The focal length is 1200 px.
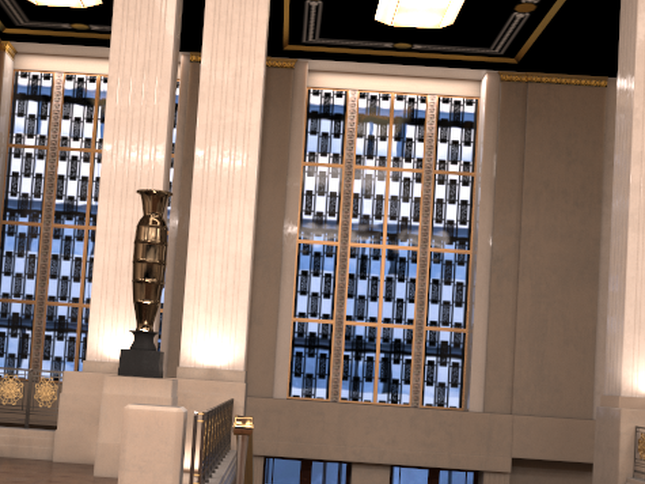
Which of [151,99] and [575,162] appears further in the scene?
[575,162]

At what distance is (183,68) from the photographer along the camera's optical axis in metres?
20.1

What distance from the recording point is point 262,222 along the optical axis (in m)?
19.9

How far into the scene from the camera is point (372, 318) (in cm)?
2036

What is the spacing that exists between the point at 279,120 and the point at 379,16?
299 centimetres

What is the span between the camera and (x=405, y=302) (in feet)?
67.0

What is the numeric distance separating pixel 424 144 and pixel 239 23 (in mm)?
7898

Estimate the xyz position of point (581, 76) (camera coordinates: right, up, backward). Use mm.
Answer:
(4287, 2728, -20247)

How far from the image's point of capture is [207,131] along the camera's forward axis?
13.2m

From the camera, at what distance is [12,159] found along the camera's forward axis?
20.5 metres

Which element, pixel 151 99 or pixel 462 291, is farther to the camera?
pixel 462 291

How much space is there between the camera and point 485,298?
1989 cm

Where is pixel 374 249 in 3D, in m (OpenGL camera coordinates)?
(0.87, -0.13, -20.50)

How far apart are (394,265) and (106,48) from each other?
610cm

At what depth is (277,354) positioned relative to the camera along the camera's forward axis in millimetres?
19665

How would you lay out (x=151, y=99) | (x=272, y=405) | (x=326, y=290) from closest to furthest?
(x=151, y=99) < (x=272, y=405) < (x=326, y=290)

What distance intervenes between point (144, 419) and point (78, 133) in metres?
13.7

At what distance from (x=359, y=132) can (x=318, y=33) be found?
2.25m

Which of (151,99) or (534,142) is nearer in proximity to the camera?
(151,99)

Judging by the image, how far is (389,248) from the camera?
2050 cm

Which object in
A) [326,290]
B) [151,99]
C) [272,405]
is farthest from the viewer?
[326,290]

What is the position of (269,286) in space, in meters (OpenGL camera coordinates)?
(-0.88, -0.73, -19.75)

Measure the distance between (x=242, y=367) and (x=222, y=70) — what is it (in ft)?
10.8
